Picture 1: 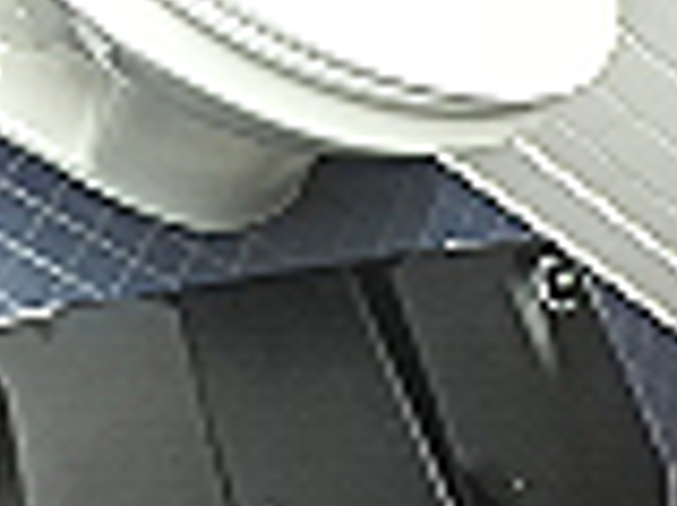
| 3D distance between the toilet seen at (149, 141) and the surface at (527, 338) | 41.2 centimetres. |
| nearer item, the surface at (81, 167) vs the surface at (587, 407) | The surface at (587, 407). |
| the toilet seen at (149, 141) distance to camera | 76.6 centimetres. |
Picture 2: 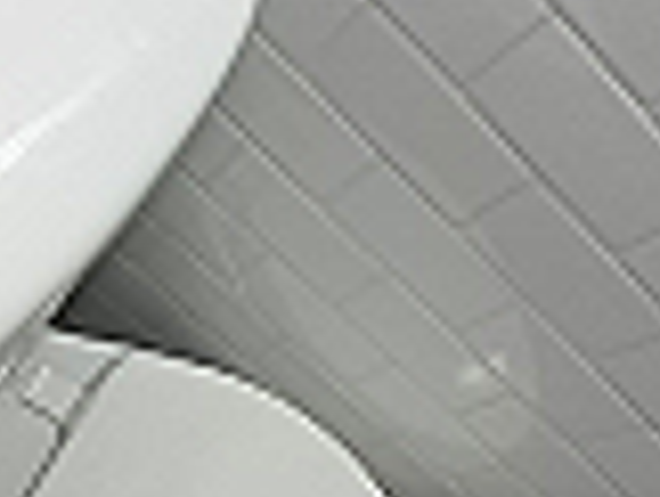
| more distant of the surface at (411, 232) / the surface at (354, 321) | The surface at (354, 321). |
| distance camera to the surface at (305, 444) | 70.1 centimetres. |
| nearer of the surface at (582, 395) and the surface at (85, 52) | The surface at (85, 52). |
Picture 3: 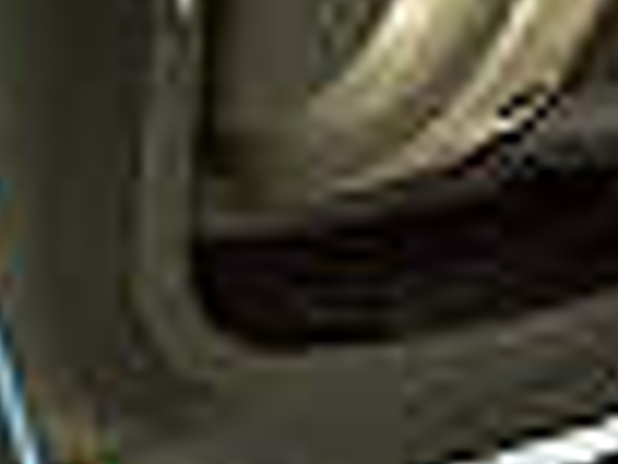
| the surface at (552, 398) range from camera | 33.6 centimetres. |
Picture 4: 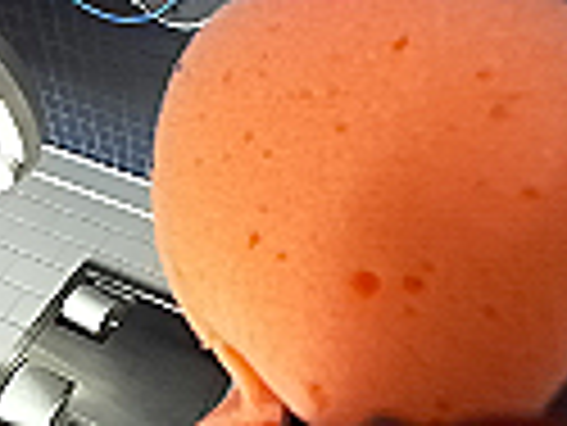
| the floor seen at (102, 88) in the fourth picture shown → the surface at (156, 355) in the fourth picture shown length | 67.2 centimetres. |
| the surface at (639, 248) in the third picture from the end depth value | 47.4 centimetres. |
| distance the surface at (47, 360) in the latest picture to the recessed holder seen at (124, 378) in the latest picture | 17.5 centimetres. |
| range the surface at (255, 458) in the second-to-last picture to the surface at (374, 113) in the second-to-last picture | 11.3 centimetres. |
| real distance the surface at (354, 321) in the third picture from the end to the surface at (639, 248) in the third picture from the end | 25.5 centimetres. |
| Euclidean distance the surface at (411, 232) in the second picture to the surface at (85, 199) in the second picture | 32.8 centimetres. |
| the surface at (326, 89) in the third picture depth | 18.1 centimetres. |
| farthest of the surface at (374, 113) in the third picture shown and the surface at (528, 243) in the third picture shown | The surface at (528, 243) in the third picture shown. |
